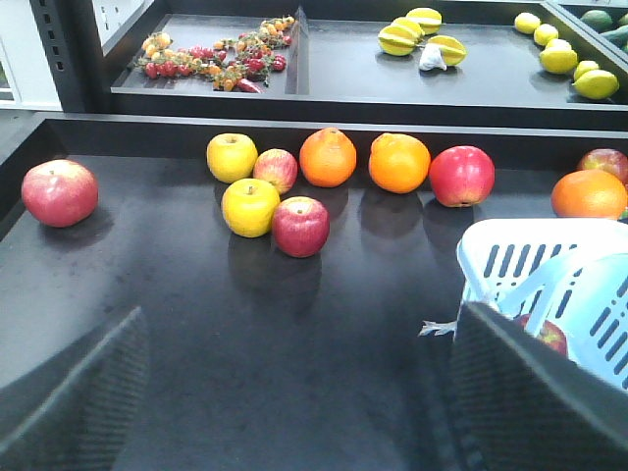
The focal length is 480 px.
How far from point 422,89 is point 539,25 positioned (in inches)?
21.12

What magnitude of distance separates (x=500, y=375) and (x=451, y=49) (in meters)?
1.172

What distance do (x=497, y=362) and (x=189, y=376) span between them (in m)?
0.448

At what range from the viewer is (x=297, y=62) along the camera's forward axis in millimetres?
1097

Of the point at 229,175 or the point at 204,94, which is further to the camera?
the point at 204,94

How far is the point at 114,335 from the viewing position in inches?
4.17

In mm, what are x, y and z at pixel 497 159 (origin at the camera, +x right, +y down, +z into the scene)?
(330, -97, 827)

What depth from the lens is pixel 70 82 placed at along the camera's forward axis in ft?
2.557

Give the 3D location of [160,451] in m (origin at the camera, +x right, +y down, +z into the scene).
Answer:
(-0.127, 0.210, 0.435)

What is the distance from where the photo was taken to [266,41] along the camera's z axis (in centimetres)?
124.4

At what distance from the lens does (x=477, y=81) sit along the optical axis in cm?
112.3

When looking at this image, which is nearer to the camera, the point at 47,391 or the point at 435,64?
the point at 47,391

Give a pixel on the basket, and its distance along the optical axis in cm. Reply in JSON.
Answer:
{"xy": [520, 256], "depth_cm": 50.6}

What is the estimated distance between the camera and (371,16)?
4.706 ft

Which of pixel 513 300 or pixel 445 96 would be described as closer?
pixel 513 300

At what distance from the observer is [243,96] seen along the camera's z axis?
873 mm

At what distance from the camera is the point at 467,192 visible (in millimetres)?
697

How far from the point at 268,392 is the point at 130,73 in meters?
0.859
